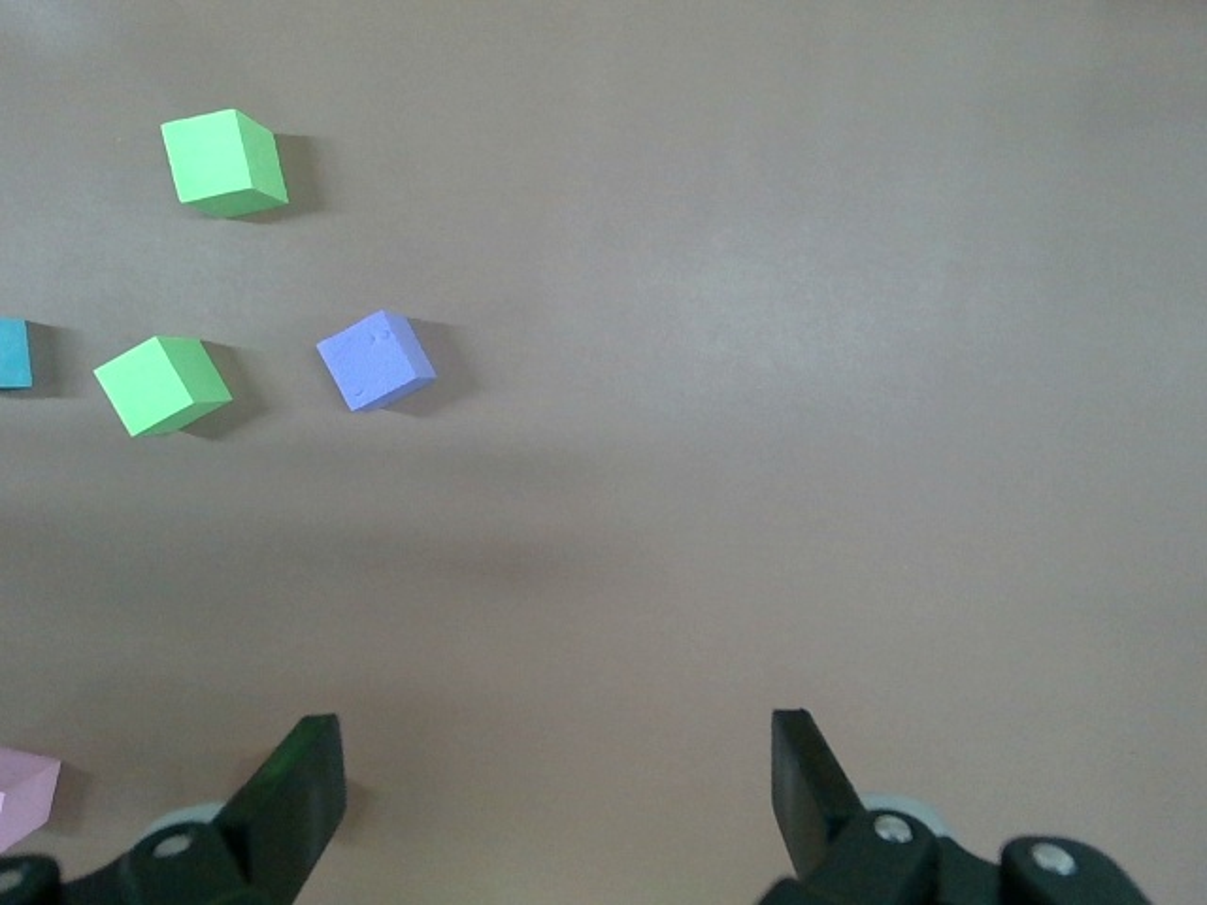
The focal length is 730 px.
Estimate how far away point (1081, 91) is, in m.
0.574
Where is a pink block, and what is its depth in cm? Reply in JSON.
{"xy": [34, 768], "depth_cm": 66.8}
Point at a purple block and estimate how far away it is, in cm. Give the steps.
Location: (380, 366)
Edges: (335, 383), (417, 340)
Span in the image = sqrt((417 - 335)**2 + (383 - 340)**2) = 93 px
Physical span ~ 7.2 cm
Distance from the camera = focal length * physical span / span in the image = 730 * 7.2 / 93 = 56.5 cm
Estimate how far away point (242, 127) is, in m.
0.570
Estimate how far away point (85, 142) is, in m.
0.618
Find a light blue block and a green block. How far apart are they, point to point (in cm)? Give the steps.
Light blue block: at (14, 330), depth ~ 61.9 cm
Green block: at (223, 161), depth ~ 56.5 cm
Offset across the image ~ 24.2 cm
Depth offset = 61.9 - 56.5 = 5.4 cm
Distance = sqrt(offset across the image**2 + depth offset**2) = sqrt(24.2**2 + 5.4**2) = 24.8 cm
